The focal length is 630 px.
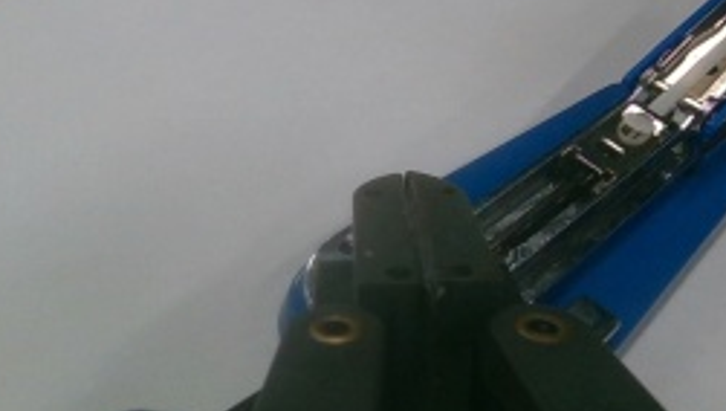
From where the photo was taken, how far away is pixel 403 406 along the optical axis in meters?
0.08

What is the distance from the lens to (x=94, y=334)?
0.437ft

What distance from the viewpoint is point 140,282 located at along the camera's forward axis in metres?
0.14

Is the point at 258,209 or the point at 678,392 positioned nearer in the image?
the point at 678,392

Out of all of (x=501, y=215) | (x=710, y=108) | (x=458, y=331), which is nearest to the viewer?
(x=458, y=331)

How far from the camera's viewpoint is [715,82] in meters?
0.16

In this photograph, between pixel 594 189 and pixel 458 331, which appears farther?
pixel 594 189

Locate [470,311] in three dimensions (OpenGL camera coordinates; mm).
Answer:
(13, -13, -79)

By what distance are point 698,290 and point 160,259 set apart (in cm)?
12.9

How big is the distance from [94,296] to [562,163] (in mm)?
107

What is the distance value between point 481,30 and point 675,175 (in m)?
0.10

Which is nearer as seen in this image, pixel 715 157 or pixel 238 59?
pixel 715 157

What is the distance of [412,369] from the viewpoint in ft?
0.26

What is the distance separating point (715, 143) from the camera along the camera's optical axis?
16.2cm

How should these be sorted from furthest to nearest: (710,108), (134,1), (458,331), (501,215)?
(134,1), (710,108), (501,215), (458,331)

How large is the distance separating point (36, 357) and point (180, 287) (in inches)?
1.28

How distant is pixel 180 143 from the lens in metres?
0.17

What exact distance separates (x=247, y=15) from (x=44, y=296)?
125 millimetres

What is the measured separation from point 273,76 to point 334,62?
21 millimetres

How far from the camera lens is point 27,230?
150 millimetres

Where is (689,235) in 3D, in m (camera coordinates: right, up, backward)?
(0.078, -0.007, -0.153)

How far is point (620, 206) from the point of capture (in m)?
0.14

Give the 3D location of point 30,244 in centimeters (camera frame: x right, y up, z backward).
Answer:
(-8.0, -0.9, -14.7)
